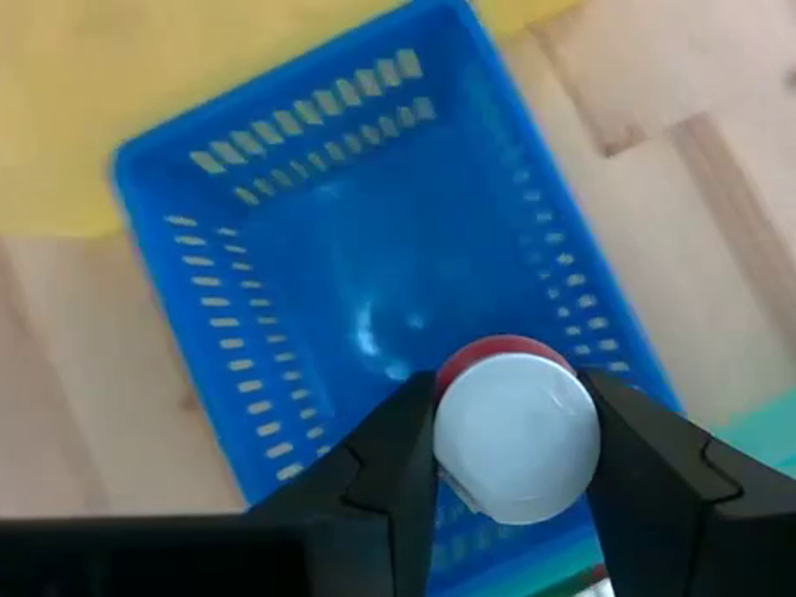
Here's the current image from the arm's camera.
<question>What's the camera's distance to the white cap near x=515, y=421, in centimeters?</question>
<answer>Roughly 9.0 centimeters.</answer>
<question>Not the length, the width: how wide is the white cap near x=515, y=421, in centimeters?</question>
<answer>That'd be about 2.7 centimeters.</answer>
